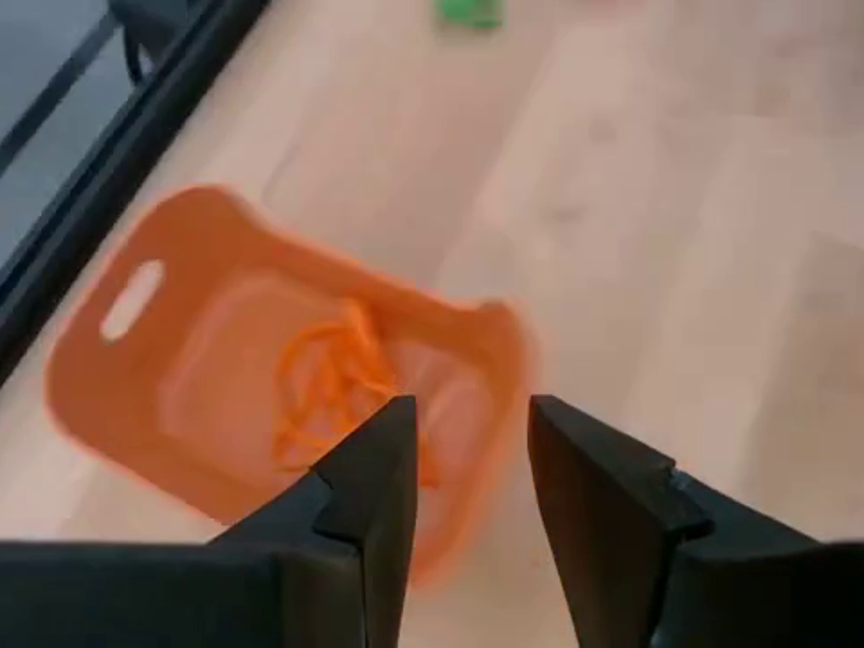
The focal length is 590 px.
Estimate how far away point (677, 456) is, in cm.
22.2
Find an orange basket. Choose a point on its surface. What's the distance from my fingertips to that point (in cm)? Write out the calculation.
Where the fingertips would meet: at (474, 431), depth ≈ 11.0 cm
Orange basket: at (267, 393), depth ≈ 24.3 cm
Forward = object depth - fingertip depth = 24.3 - 11.0 = 13.3 cm
Right of the fingertips ≈ -7.4 cm
Down from the fingertips ≈ 0.8 cm
Total distance = sqrt(forward^2 + right^2 + down^2) = sqrt(13.3^2 + (-7.4)^2 + 0.8^2) = 15.2 cm
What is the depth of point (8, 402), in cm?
25.6
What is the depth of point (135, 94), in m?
0.285
